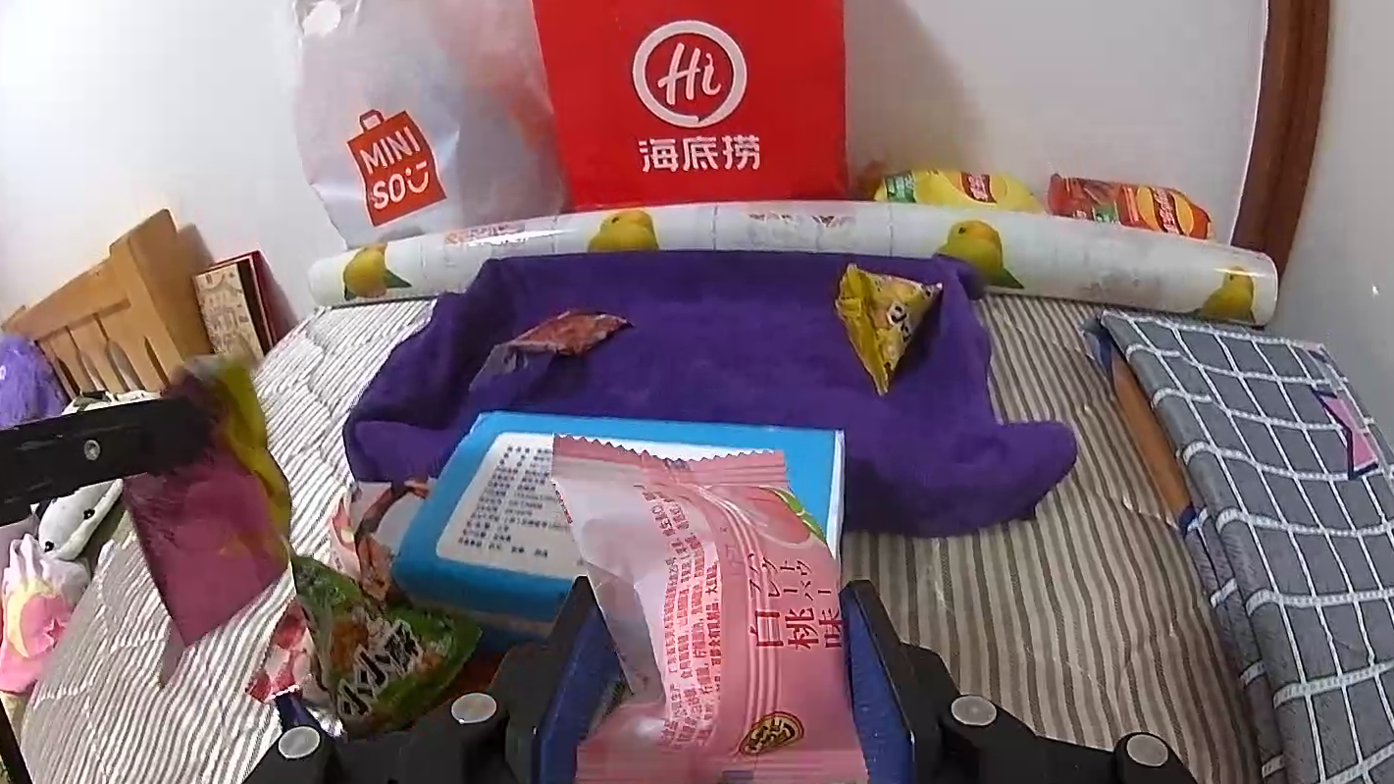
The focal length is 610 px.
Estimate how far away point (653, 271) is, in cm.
41.4
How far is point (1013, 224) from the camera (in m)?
0.38
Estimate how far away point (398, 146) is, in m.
0.41
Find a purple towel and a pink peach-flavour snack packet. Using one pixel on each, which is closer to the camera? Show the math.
Purple towel: at (731, 337), depth ≈ 38.0 cm
Pink peach-flavour snack packet: at (714, 580), depth ≈ 9.7 cm
Depths: 9.7 < 38.0
Closer to the camera: pink peach-flavour snack packet
